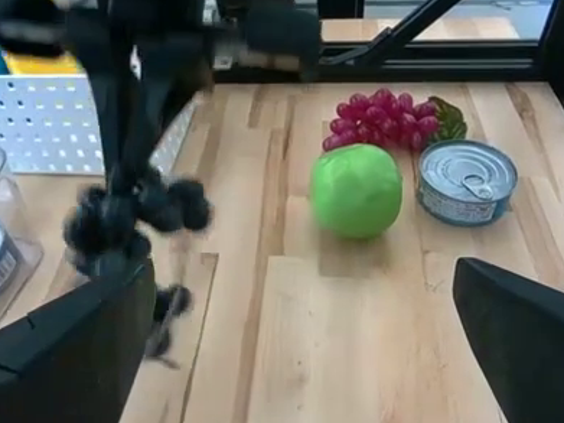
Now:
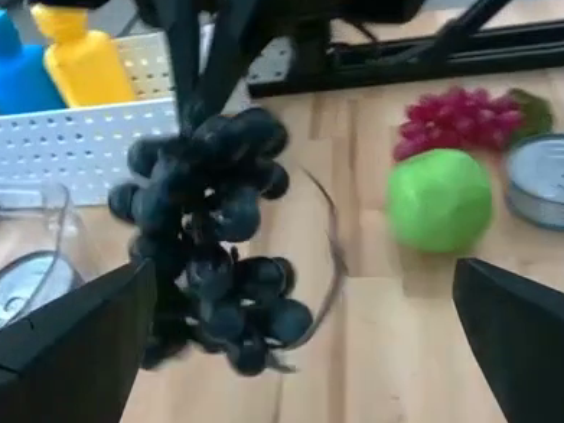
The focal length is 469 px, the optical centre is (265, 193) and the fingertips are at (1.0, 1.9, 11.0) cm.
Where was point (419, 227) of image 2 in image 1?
[336, 214]
